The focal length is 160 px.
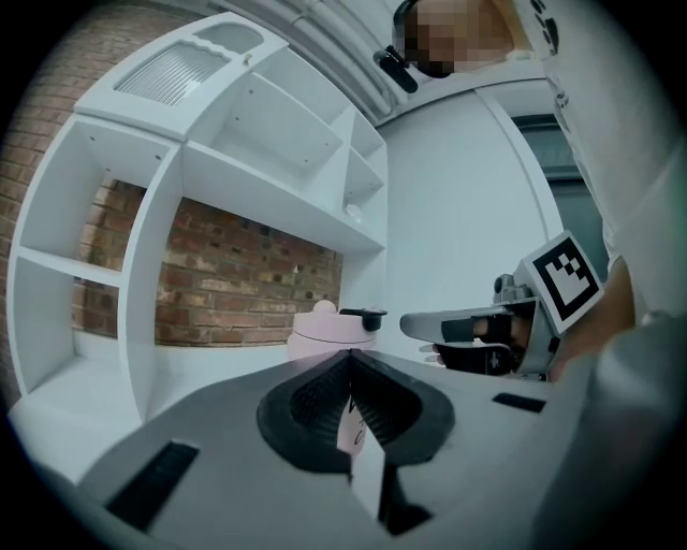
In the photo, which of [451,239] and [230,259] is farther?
[451,239]

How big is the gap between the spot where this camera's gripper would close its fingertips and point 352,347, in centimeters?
1.7

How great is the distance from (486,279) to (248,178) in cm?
93.9

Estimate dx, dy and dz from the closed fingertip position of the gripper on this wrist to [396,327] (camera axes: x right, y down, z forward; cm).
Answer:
(27.2, 25.8, 74.7)

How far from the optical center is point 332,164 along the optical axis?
0.506 metres

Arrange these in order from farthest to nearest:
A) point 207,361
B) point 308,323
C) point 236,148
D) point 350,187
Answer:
point 350,187 → point 236,148 → point 207,361 → point 308,323

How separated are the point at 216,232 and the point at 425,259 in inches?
37.04

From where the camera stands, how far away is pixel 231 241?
1.593 feet

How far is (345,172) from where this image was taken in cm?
48.2

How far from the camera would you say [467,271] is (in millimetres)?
673

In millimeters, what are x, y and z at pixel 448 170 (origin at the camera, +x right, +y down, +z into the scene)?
(617, -616, 796)

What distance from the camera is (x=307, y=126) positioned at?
42.0 centimetres

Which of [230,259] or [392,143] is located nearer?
[230,259]

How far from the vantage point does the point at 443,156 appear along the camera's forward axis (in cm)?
82.1

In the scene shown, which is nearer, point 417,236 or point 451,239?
point 451,239

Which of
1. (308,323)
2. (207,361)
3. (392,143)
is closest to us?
(308,323)

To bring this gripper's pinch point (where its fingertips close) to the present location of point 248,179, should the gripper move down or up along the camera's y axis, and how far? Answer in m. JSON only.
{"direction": "up", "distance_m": 0.246}

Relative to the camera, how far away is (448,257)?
0.746 m

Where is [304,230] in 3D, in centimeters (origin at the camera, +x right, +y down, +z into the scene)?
(-14.7, -14.3, 54.5)

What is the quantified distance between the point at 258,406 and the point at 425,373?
71 mm

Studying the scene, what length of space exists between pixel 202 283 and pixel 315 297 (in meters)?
0.466

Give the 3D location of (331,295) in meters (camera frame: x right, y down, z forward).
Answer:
(-0.080, 0.128, 0.832)

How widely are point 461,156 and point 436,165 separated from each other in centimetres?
17.0

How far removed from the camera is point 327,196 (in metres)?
0.480

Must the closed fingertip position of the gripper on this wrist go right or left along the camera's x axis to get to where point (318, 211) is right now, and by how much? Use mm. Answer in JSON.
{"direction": "left", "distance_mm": 82}

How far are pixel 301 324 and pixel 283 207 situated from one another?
0.364m

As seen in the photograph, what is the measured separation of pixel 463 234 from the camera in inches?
27.96
